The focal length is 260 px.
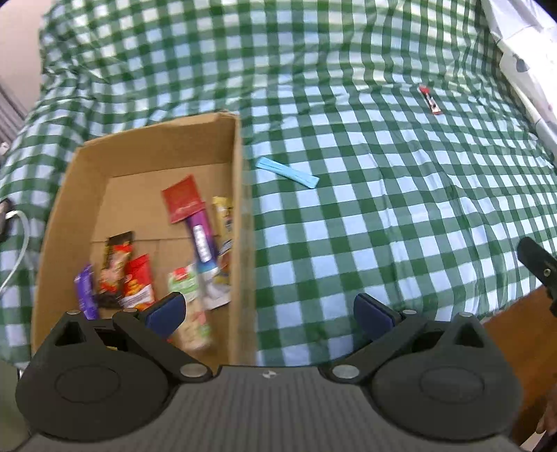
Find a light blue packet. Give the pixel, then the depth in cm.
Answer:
(287, 172), 42.5 cm

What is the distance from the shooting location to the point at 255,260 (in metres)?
0.368

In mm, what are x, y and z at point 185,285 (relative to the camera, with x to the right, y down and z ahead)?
(-106, 65, 303)

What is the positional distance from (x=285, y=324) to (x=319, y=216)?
0.167 m

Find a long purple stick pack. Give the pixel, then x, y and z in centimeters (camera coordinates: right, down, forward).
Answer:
[202,243], at (-9.3, 1.5, 34.1)

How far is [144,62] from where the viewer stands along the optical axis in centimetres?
46.6

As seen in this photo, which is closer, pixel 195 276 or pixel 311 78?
pixel 195 276

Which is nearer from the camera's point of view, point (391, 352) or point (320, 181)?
point (391, 352)

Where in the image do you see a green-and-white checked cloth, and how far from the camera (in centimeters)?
[383,216], 37.9 centimeters

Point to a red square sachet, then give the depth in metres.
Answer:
(183, 198), 0.371 metres

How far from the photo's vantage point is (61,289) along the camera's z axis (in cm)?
27.8

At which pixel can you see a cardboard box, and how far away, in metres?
(146,146), 0.361 metres

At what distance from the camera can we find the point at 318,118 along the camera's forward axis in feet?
1.553

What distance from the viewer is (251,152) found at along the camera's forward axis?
45.4 centimetres

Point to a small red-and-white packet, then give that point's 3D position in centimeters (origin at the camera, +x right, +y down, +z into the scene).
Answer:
[431,101], at (38.9, -31.9, 48.0)

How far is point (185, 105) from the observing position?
0.517 m

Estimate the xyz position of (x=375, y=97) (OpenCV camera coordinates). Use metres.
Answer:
(0.235, -0.303, 0.491)

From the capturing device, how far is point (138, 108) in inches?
20.86

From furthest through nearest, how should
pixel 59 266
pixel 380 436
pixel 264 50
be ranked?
pixel 264 50, pixel 59 266, pixel 380 436

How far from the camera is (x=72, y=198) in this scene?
32.1 cm

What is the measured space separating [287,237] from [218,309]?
0.469ft

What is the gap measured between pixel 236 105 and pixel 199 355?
48.0cm

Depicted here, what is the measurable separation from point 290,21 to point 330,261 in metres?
0.530
